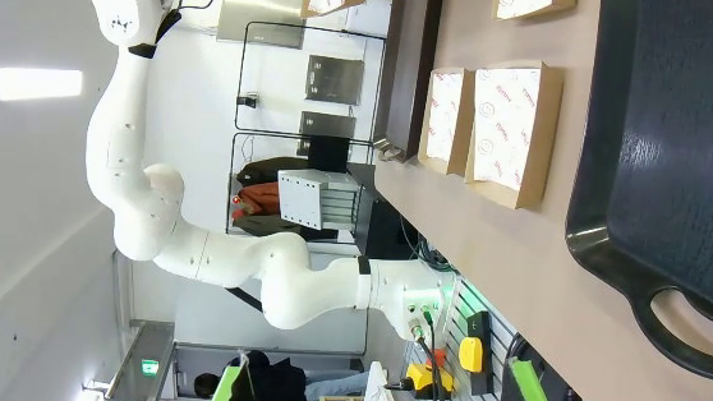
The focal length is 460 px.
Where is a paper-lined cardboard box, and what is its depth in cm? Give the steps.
Position in the image: (449, 109)
Opposite edges: (440, 173), (456, 68)
Span in pixels = sqrt((456 - 440)^2 + (173 - 68)^2) = 106 px
Actual span ≈ 15.0 cm
Distance from the camera = focal length * actual span / span in pixels = 460 * 15.0 / 106 = 65.1 cm
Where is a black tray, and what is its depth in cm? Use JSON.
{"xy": [674, 201], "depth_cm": 26.0}
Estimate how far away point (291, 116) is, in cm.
410.9
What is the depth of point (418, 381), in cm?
93.1
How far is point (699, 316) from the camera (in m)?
0.230
